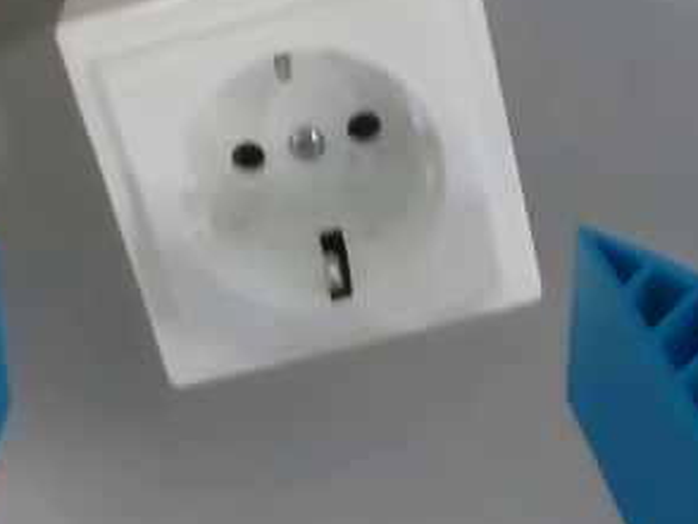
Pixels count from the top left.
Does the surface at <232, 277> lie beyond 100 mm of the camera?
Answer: Yes.
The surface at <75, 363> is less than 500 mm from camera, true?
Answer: Yes.
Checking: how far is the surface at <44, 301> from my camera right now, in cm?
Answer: About 27.3 cm.
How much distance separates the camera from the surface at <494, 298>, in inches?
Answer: About 8.9 in.
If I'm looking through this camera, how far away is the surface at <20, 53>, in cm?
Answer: About 25.4 cm.
